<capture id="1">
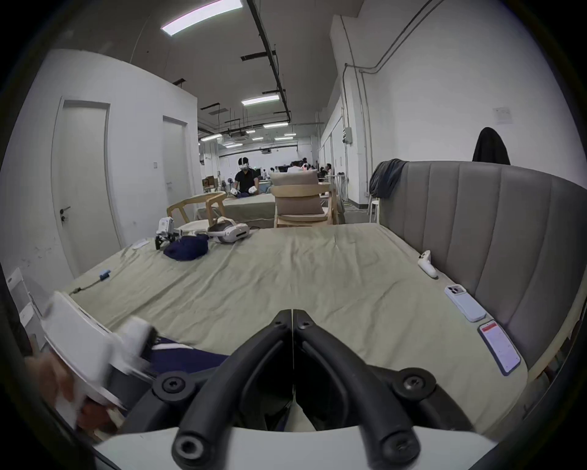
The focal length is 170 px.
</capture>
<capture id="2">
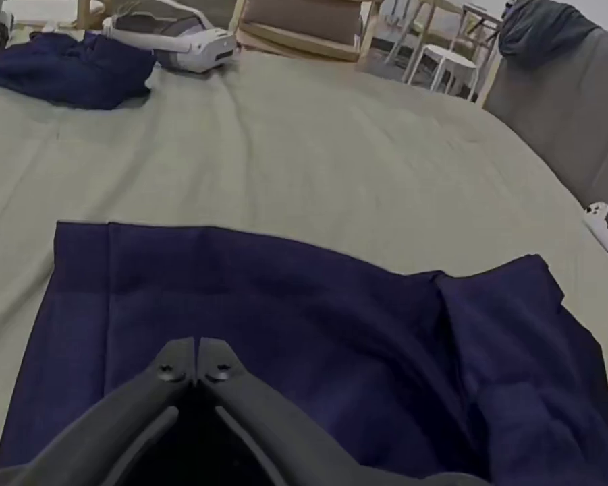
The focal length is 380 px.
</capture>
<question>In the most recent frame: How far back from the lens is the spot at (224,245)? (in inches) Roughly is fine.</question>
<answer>13</answer>
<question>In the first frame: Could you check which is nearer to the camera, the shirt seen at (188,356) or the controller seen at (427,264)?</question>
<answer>shirt</answer>
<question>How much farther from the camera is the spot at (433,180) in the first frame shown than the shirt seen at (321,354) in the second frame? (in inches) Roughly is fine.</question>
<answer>7</answer>
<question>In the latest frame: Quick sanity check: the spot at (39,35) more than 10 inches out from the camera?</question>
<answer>yep</answer>
